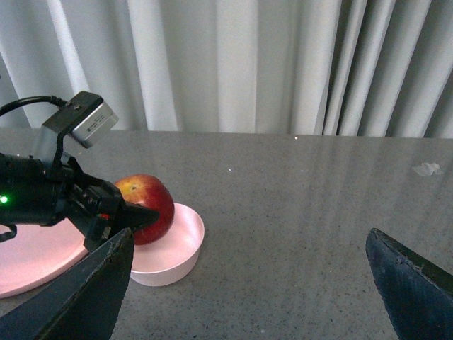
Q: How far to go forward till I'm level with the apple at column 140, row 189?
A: Ignoring sideways offset, the apple at column 140, row 189 is ahead of the fingertips along the gripper's pointing direction by 21.3 cm.
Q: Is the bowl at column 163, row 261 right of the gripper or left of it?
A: The bowl at column 163, row 261 lies to the gripper's left.
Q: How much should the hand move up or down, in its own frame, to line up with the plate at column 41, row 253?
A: In the gripper's own frame, the vertical correction needed to align with the plate at column 41, row 253 is 23.1 cm down.
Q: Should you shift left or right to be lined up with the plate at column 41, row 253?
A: The side of the gripper that the plate at column 41, row 253 is on is the left.
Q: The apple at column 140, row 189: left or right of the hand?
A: The apple at column 140, row 189 is positioned to the gripper's left.
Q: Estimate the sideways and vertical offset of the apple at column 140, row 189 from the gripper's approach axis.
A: To center the apple at column 140, row 189 on the tool axis, the gripper moves 11.5 cm to the left and 12.1 cm down.
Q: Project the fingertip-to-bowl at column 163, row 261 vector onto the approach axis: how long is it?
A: The bowl at column 163, row 261 lies ahead of the gripper tips, along the gripper axis, by 19.7 cm.
